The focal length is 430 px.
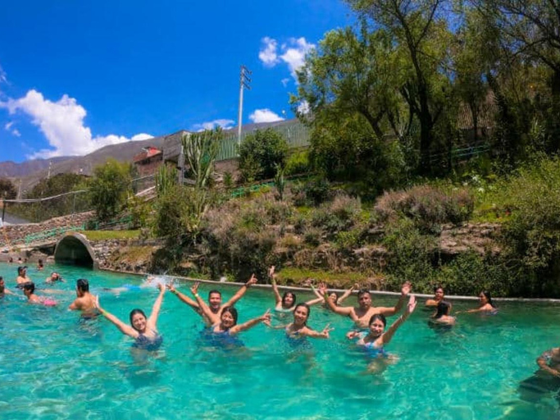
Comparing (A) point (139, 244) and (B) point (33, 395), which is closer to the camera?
(B) point (33, 395)

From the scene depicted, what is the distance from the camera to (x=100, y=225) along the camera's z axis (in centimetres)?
3007

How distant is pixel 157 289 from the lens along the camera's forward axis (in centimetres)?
1611

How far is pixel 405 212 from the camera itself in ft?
51.9

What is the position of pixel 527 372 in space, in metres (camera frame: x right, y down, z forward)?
(3.83, 2.52, 6.82)

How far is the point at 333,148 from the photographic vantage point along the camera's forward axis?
24718mm

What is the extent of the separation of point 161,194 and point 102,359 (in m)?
14.1

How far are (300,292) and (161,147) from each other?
33.7 m

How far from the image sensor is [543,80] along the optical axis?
21.2 metres

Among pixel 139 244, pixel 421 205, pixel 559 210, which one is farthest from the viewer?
pixel 139 244

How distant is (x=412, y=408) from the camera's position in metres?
5.62

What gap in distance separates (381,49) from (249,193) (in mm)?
10759

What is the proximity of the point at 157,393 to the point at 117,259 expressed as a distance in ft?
56.5

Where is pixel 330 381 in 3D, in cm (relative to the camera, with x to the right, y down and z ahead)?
(75, 256, 650)

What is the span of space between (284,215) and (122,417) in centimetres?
1367

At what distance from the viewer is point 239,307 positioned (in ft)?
41.1

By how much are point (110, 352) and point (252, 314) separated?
4.41m

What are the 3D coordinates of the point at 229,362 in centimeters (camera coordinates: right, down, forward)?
(-85, 256, 721)

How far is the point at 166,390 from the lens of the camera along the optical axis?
6101mm

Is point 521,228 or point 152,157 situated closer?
point 521,228

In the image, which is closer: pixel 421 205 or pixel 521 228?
pixel 521 228

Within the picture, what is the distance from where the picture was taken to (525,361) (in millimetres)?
7372

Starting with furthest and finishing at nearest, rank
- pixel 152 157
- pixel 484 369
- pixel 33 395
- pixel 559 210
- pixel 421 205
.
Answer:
pixel 152 157 → pixel 421 205 → pixel 559 210 → pixel 484 369 → pixel 33 395
